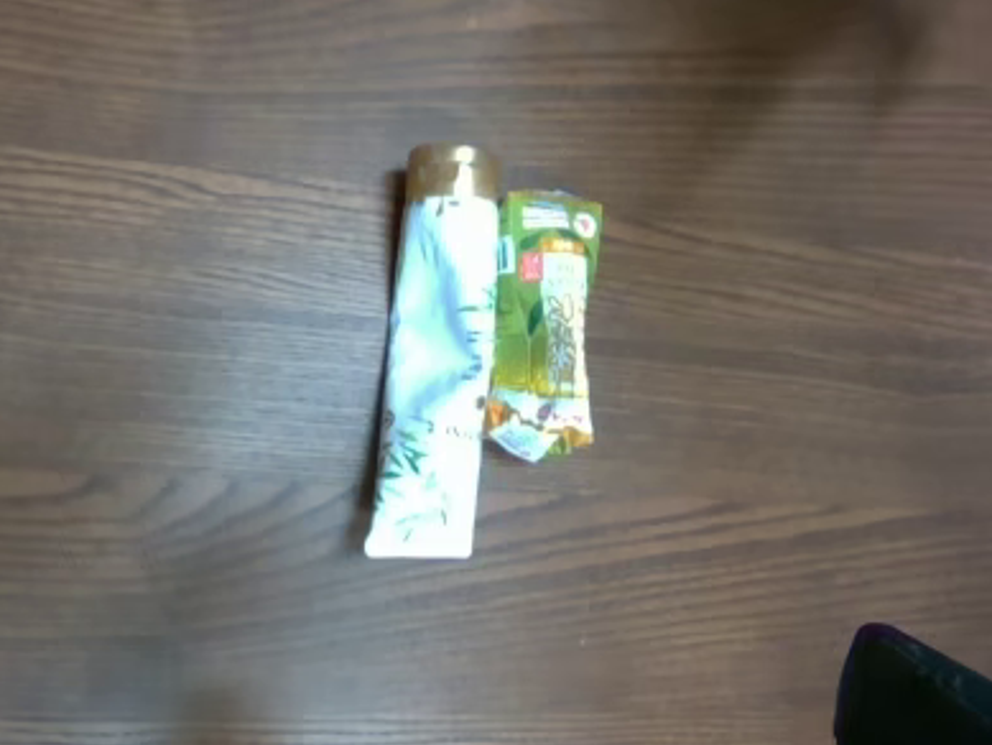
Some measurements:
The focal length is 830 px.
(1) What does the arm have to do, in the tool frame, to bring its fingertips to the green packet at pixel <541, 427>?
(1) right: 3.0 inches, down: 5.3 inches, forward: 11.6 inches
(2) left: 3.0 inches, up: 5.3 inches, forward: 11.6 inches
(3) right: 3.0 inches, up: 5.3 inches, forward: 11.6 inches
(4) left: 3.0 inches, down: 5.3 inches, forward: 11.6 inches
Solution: 1
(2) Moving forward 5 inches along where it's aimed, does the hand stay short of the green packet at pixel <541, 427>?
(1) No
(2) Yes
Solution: 2
